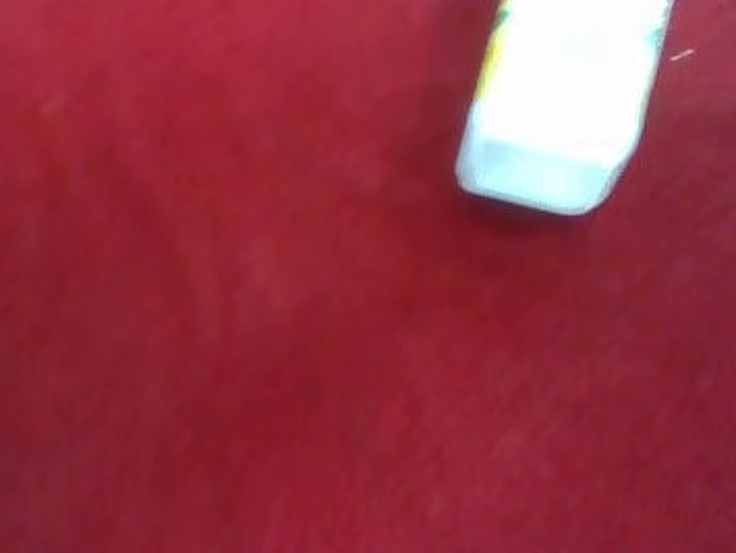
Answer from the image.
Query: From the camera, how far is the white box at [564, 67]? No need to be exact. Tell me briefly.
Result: 357 millimetres or so.
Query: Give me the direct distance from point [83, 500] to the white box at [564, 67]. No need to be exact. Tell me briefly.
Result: About 179 millimetres, straight-line.
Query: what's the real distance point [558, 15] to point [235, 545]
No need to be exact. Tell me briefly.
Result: ~173 millimetres
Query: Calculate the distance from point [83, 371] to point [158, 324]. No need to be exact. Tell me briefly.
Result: ~25 millimetres
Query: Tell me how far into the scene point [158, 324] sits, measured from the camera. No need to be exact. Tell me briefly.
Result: Close to 364 millimetres.
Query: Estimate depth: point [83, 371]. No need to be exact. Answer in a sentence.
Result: The depth is 358 millimetres.
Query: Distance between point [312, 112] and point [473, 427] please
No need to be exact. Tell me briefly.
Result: About 110 millimetres, straight-line.
